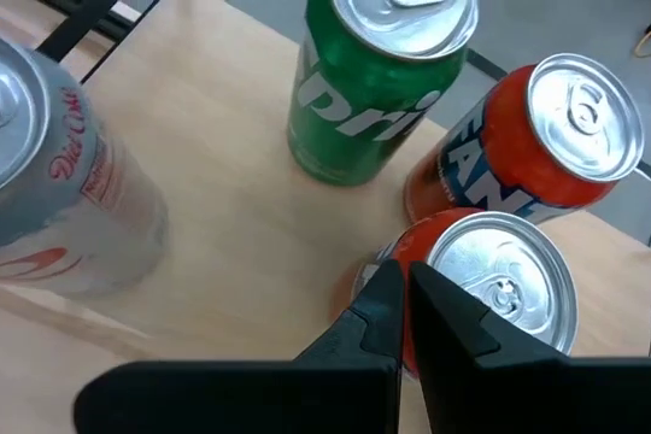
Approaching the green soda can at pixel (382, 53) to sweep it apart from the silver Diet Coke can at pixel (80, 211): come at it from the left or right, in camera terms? left
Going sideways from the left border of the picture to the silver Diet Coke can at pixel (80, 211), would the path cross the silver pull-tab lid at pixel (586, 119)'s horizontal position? no
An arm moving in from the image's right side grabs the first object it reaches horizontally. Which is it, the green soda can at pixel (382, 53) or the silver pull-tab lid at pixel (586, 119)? the silver pull-tab lid
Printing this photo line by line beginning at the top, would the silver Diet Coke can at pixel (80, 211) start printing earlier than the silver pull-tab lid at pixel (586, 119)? no
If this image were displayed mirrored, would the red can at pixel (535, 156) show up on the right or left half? left
